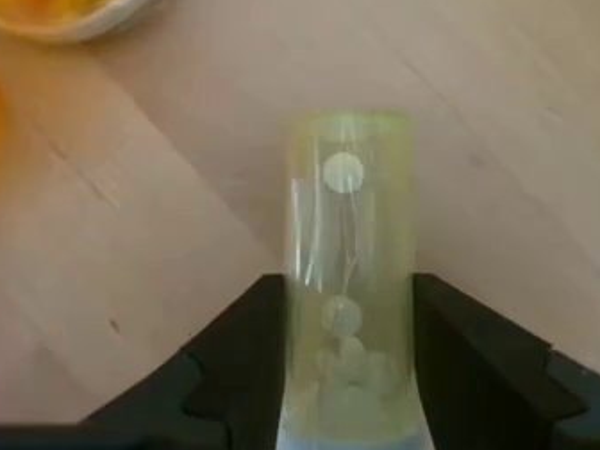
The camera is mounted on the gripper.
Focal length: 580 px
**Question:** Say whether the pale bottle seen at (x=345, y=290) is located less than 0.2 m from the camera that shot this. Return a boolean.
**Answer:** True

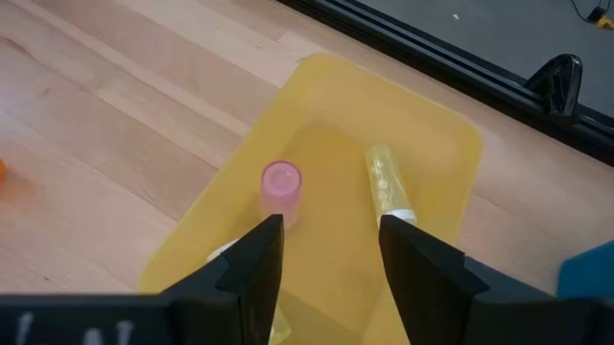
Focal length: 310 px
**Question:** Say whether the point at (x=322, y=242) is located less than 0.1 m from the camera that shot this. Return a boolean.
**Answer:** False

